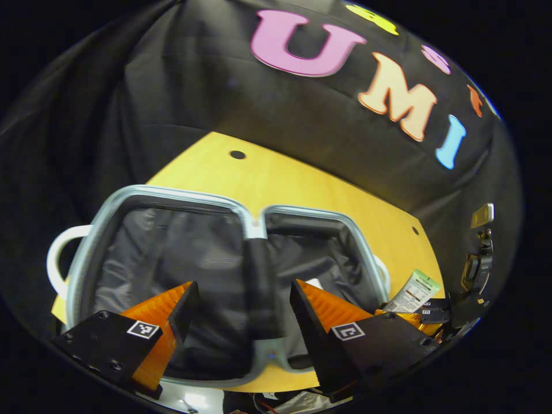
### Could you estimate how far the spot at pixel 393,209 is from the camera?
732 mm

### Could you estimate how far the open suitcase near 249,230 is from the camera?
263 mm

### Could you estimate how far the spot at pixel 173,163 is from the camera?
423 mm

### Could you estimate how far the spot at pixel 171,314 is from the camera?
76 mm

### Could you estimate how far the spot at pixel 279,267 is from the camera?
298 mm

